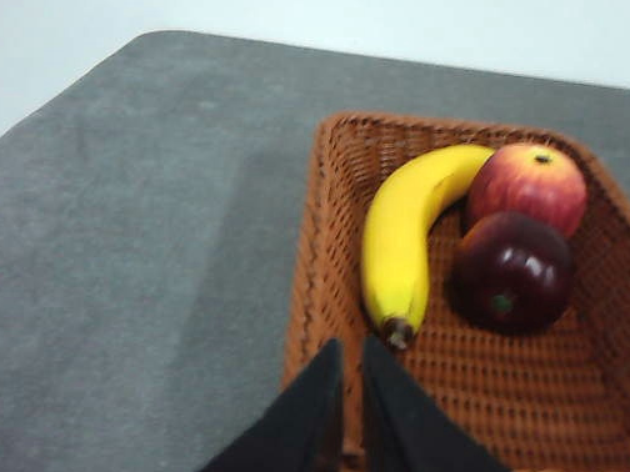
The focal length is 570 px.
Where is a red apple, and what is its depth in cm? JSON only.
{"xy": [529, 182], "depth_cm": 33.1}
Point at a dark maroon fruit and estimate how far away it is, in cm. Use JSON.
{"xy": [513, 272], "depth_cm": 28.5}
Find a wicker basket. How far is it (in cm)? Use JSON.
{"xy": [318, 244], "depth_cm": 27.4}
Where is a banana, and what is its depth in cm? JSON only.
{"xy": [400, 244], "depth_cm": 30.4}
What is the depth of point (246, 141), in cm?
48.4
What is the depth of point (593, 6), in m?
0.665
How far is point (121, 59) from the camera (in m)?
0.610
